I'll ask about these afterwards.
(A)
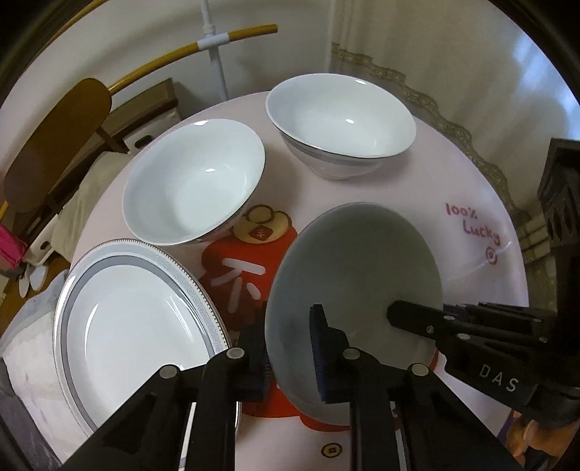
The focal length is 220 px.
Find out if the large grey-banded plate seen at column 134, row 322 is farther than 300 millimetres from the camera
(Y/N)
N.
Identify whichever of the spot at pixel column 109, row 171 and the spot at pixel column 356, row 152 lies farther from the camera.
The spot at pixel column 109, row 171.
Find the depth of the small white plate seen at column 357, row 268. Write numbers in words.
One hundred thirty-nine millimetres.
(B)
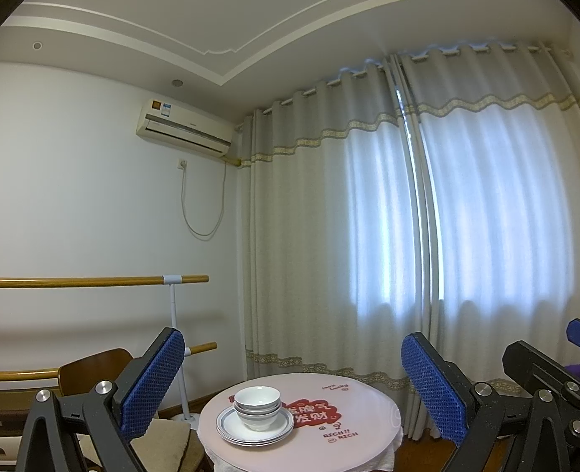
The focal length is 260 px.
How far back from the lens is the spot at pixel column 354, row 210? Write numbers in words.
One thousand five hundred twenty-two millimetres.
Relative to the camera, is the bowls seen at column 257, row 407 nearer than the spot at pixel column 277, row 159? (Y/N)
Y.
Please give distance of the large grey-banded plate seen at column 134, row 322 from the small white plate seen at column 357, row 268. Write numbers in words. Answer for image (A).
One hundred eighty-seven millimetres.
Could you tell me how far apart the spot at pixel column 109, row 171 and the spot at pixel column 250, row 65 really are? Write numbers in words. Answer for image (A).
One thousand ten millimetres.
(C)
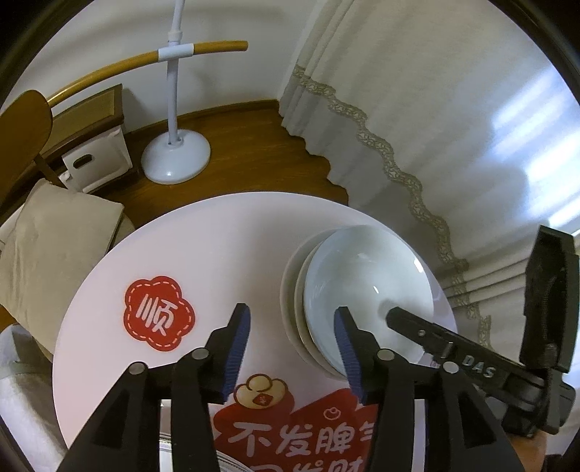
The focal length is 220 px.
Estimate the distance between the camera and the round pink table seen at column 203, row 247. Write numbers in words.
Two hundred fifteen millimetres.
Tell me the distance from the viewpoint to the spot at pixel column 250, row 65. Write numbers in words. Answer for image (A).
Nine hundred fifty-one millimetres.
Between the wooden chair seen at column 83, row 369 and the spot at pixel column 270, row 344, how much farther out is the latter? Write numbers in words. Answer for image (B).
One thousand one hundred ninety-one millimetres.
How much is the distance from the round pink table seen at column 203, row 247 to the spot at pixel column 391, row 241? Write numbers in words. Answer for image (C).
One hundred eighty-two millimetres.
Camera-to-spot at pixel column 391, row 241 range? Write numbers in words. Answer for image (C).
One hundred ninety-seven millimetres.
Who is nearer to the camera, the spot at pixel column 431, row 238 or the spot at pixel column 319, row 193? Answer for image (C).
The spot at pixel column 431, row 238.
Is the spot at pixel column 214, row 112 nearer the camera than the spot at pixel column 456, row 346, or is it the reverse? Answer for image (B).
The spot at pixel column 456, row 346.
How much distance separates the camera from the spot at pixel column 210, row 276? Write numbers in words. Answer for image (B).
One thousand nine hundred eighty-eight millimetres.
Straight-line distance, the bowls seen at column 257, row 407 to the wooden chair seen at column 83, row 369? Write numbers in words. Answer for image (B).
Seven hundred thirty-six millimetres.
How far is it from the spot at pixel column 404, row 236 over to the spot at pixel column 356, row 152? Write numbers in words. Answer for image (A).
One hundred twenty-six millimetres.
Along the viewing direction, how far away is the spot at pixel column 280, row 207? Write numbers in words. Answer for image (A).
Two hundred eight millimetres.
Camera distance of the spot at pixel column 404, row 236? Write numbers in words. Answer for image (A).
One hundred thirty-two millimetres.
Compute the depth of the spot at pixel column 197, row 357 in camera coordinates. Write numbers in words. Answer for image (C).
Seventy-four millimetres.
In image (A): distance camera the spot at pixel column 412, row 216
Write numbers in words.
Two hundred eleven millimetres.
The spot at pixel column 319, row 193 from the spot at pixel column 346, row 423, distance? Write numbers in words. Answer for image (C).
One thousand ninety-three millimetres.
